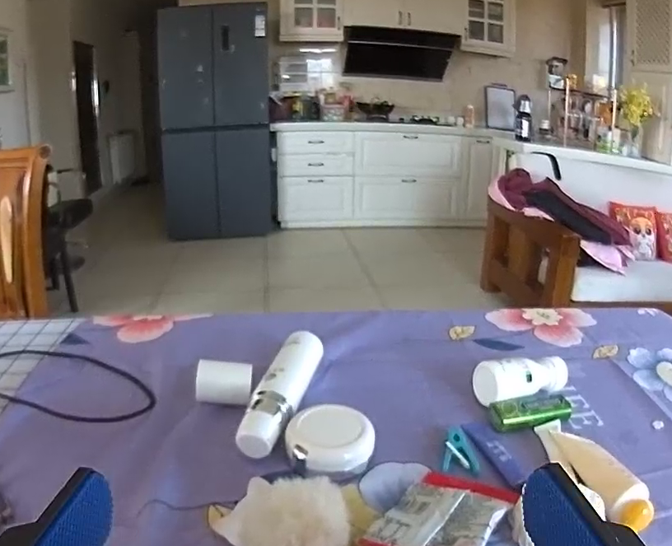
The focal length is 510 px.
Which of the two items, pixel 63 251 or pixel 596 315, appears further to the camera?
pixel 63 251

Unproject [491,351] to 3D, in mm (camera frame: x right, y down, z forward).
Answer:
(178, 86, 559)

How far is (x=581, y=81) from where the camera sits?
9.125ft

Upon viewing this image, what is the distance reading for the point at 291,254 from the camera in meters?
3.369

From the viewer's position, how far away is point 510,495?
32.9 cm

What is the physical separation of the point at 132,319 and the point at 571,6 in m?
4.925

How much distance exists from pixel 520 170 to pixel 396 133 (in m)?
1.530

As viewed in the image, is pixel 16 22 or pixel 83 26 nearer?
pixel 16 22

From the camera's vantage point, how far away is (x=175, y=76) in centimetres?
327.5

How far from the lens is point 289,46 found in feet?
12.524

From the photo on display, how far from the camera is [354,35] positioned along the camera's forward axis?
3.780m

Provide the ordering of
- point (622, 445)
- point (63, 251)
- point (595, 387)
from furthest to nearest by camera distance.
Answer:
point (63, 251) → point (595, 387) → point (622, 445)

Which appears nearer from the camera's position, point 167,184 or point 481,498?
point 481,498

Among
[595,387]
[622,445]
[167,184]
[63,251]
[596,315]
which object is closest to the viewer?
[622,445]

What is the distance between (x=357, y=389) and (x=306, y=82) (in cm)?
384.9

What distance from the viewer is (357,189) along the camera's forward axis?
3.901m

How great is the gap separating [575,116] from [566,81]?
279mm

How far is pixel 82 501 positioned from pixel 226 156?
3.616 meters

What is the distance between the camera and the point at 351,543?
0.293m

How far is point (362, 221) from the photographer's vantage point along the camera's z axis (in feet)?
13.089

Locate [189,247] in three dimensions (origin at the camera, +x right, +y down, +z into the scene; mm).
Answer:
(-1029, -194, 3516)

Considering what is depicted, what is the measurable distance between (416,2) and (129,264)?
2988 mm

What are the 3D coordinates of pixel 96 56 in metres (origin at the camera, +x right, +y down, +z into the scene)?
(-2.377, -2.289, 4.476)
